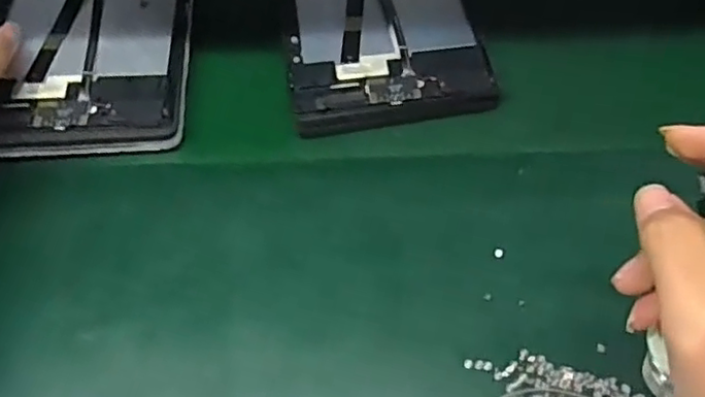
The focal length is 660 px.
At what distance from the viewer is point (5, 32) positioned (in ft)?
1.59

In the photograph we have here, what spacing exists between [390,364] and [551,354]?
0.313 feet

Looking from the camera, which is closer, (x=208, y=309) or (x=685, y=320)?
(x=685, y=320)

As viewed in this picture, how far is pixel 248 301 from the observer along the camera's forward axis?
1.374 feet

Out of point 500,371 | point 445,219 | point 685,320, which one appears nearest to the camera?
point 685,320

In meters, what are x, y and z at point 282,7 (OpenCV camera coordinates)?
(-0.057, -0.156, 0.526)

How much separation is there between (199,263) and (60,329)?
3.53 inches

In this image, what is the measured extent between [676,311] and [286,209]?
0.890 feet

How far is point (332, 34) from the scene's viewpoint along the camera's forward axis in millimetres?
501

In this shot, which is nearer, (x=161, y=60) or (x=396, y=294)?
(x=396, y=294)

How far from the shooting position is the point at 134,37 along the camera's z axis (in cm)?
50.0

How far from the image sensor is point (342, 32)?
0.50 m

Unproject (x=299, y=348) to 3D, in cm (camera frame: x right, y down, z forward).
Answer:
(-3.3, 9.0, 41.1)

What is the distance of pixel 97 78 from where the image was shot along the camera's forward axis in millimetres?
478

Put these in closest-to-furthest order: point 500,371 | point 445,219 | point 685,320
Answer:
1. point 685,320
2. point 500,371
3. point 445,219

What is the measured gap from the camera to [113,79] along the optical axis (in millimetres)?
478

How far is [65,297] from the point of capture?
0.42 meters

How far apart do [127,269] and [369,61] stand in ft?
0.73

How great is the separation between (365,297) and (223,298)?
89 millimetres

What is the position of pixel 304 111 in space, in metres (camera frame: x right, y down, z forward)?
(-0.034, -0.062, 0.467)

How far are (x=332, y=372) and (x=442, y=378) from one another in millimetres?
66

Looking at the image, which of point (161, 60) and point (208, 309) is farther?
point (161, 60)

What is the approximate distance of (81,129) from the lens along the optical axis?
0.46m
